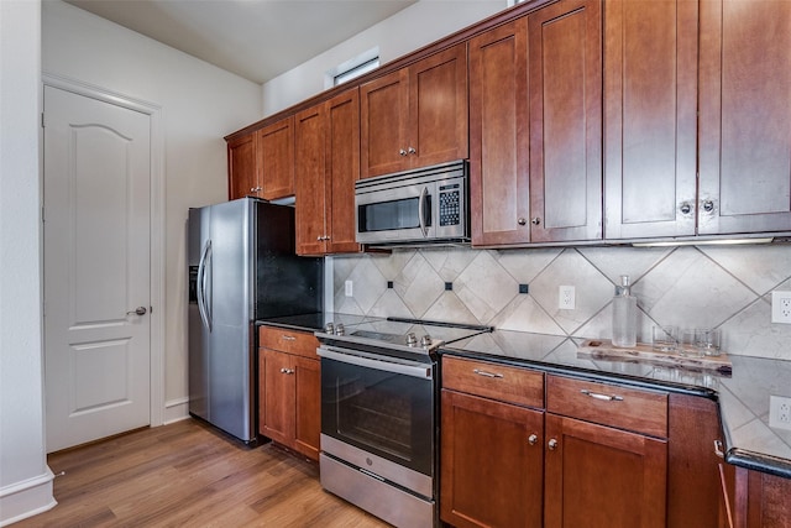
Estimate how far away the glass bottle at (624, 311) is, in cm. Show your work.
Edge pixels: (626, 275), (624, 348)
True size ~ 31.2 cm
Size in the image = sqrt((626 - 624)**2 + (348 - 275)**2) = 73 px
Focal length ~ 390 px
Depth = focal length * true size / size in the image = 390 * 31.2 / 73 = 166.7 cm
